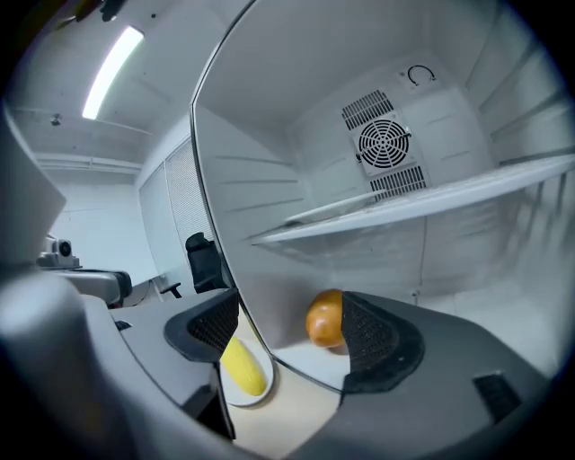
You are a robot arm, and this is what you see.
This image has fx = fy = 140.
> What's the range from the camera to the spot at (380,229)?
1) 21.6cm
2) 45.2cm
1)
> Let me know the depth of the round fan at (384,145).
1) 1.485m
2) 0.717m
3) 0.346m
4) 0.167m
4)
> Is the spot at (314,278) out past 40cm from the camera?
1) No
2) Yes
1)
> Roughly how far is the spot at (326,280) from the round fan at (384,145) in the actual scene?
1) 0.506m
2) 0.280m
2)
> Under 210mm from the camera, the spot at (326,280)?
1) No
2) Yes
1)
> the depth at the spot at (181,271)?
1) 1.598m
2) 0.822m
1)
